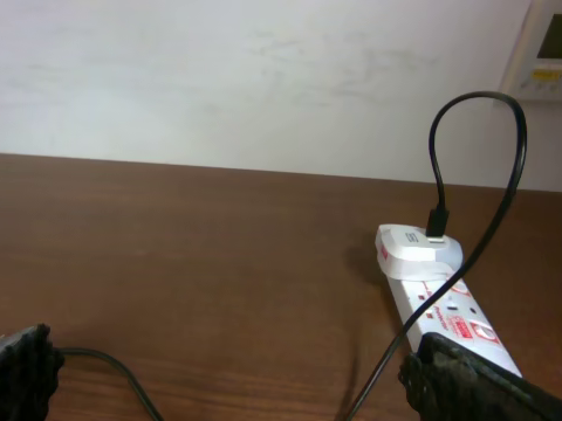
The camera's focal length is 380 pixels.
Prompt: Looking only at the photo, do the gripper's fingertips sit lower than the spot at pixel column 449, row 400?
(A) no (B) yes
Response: A

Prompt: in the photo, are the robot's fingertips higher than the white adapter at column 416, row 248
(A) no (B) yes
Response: A

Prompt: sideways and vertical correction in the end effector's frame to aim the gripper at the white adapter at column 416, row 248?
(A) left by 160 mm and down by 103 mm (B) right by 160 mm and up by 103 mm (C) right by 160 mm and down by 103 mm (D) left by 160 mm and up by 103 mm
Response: C

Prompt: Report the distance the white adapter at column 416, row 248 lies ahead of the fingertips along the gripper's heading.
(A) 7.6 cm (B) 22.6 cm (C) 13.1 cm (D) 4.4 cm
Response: B

